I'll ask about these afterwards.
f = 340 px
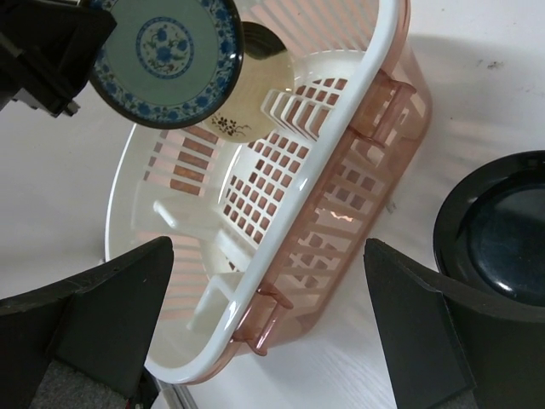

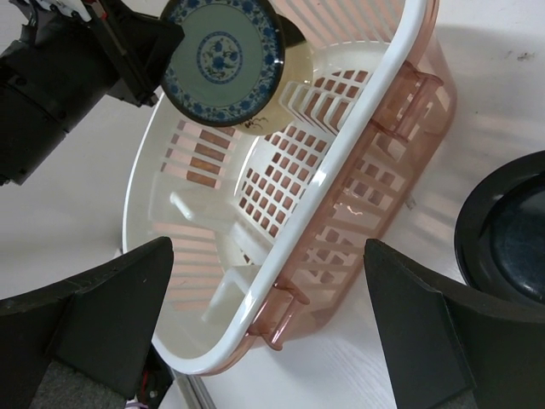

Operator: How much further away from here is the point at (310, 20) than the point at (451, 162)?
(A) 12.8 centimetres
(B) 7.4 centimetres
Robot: B
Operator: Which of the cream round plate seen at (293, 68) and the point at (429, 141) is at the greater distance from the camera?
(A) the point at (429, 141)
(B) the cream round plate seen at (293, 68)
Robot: B
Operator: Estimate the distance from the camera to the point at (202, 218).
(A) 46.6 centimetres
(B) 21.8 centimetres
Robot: A
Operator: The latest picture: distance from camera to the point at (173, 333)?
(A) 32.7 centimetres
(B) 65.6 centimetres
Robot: A
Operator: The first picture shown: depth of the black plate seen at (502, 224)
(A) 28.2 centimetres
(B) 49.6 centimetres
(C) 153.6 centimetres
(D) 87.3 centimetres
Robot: A
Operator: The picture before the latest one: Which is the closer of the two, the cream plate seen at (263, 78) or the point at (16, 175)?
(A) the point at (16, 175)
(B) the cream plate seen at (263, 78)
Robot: B
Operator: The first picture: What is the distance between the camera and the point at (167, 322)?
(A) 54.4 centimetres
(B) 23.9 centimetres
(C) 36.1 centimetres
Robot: C
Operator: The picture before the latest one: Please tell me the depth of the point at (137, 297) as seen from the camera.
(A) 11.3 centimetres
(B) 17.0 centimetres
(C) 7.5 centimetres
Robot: A
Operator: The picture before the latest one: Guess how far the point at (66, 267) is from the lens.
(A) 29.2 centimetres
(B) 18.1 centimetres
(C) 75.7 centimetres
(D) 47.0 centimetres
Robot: C
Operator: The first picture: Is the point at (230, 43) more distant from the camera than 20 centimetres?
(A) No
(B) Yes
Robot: B
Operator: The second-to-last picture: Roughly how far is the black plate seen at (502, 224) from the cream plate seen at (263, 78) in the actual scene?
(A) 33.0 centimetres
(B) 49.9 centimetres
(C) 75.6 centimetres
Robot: A
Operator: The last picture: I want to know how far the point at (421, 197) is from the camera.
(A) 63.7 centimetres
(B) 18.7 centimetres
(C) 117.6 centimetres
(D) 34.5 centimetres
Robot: D
